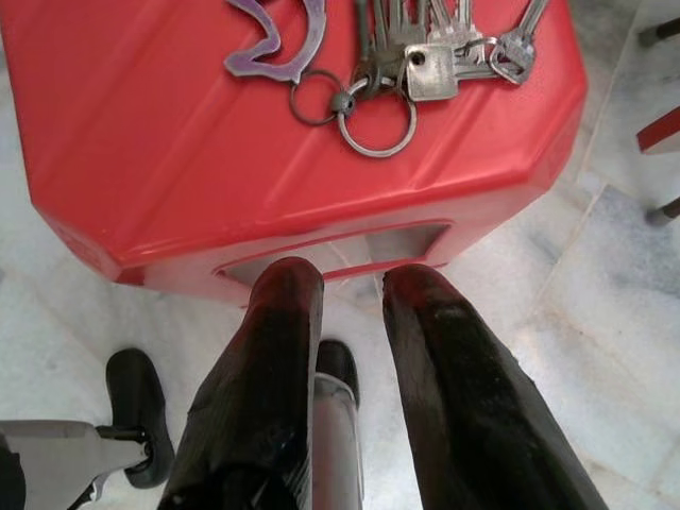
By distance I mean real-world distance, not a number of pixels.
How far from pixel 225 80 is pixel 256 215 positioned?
0.215ft

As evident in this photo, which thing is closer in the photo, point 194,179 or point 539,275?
point 194,179

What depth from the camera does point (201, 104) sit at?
0.669ft

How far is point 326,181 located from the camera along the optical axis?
0.20 m

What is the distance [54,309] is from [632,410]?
0.88 m

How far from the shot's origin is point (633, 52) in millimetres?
655

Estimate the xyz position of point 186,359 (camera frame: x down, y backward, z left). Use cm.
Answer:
(16.4, -63.9, 22.9)

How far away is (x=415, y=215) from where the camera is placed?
227 mm

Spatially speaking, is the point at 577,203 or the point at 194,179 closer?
the point at 194,179

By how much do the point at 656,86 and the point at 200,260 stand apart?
745 millimetres

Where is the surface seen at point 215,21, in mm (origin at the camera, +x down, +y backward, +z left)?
(-109, -204, 59)

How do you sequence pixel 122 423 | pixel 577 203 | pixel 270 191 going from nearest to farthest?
pixel 270 191
pixel 122 423
pixel 577 203

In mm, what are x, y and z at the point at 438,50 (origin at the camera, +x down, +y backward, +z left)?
(-91, -195, -45)

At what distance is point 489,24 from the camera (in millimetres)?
202

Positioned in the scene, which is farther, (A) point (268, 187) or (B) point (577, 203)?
(B) point (577, 203)

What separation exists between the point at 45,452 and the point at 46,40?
1.142 ft

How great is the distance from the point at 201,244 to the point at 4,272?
0.62 metres

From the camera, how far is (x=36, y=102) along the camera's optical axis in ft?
0.68

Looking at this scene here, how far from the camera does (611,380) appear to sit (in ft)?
2.11

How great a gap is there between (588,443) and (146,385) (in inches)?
25.67

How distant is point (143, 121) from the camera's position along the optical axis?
205mm

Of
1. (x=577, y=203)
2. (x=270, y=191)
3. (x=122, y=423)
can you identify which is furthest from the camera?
(x=577, y=203)

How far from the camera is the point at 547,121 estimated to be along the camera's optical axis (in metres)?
0.21
